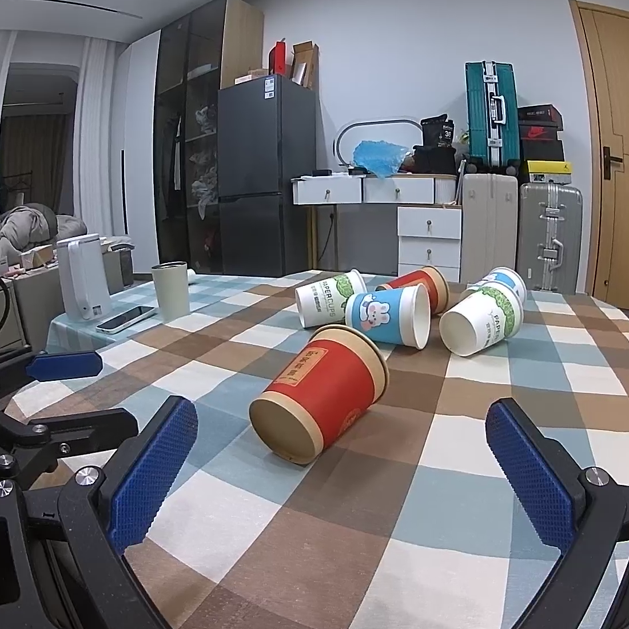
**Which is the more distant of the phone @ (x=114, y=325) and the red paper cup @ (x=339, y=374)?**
phone

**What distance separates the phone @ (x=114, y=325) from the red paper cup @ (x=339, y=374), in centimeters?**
73.0

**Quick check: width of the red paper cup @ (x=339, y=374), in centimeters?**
5.7

